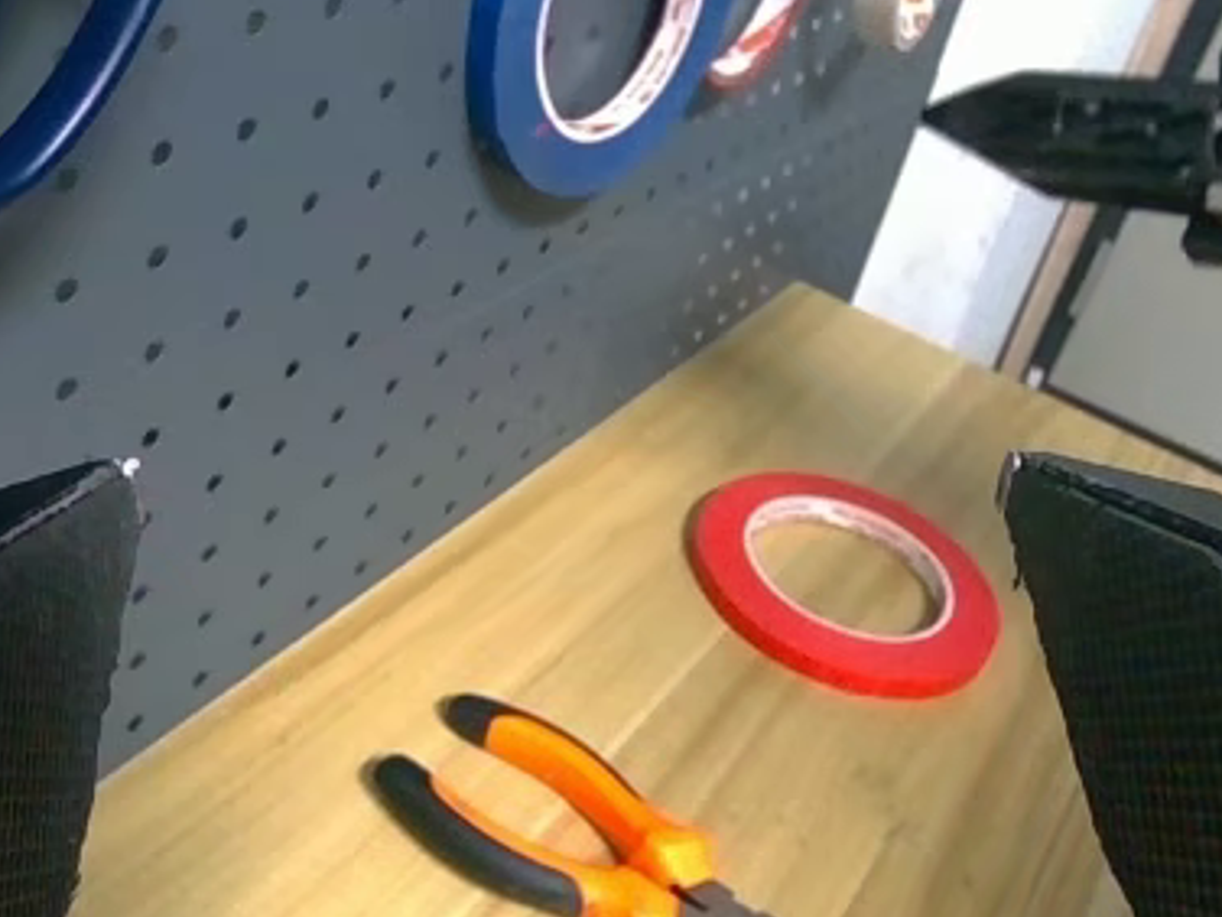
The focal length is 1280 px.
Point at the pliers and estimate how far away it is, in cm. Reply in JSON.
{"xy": [658, 905], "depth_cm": 32.9}
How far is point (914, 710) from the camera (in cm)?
42.0
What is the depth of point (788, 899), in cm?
34.8
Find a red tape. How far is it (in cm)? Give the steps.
Pixel: (931, 661)
Edge pixels: (693, 524), (992, 643)
Size in the image = √((992 − 693)² + (643 − 524)²) = 322 px
True size ≈ 11.2 cm
Depth = focal length × true size ÷ size in the image = 1280 × 11.2 ÷ 322 = 44.5 cm
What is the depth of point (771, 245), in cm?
62.7
